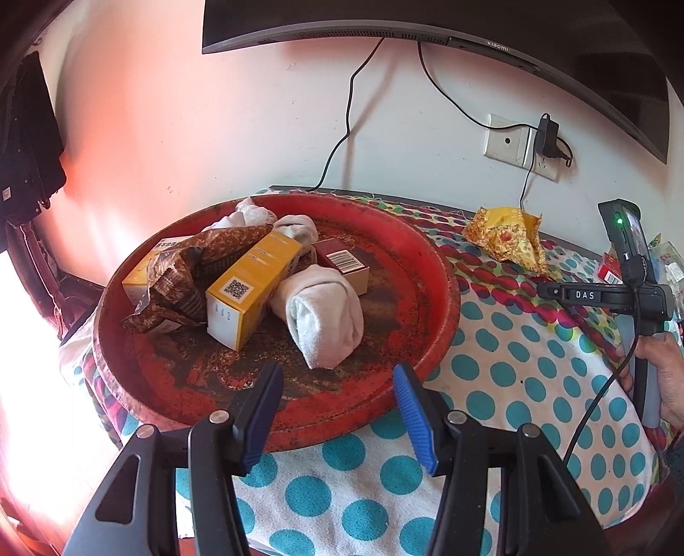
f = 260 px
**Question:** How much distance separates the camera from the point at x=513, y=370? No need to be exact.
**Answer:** Maybe 18 cm.

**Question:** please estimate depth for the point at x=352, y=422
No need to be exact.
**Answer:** The camera is 11 cm from the point at x=352, y=422.

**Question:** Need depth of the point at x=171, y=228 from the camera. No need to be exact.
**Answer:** I'd say 27 cm.

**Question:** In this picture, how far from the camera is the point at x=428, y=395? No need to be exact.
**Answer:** It's roughly 9 cm from the lens.

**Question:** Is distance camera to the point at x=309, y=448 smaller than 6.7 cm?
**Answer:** No

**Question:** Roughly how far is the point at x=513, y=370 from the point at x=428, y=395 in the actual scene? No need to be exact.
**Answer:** Straight line: 14 cm.

